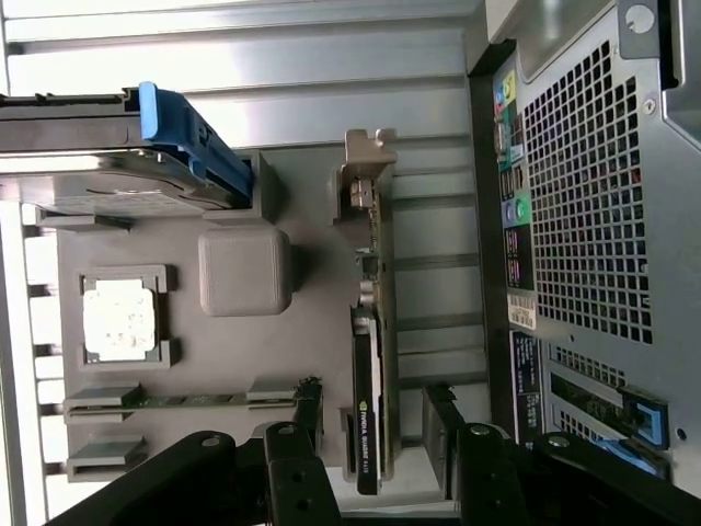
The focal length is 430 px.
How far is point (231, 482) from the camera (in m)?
0.096
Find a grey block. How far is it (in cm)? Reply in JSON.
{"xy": [246, 260], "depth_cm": 14.0}
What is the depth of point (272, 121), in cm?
28.5
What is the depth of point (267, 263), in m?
0.140
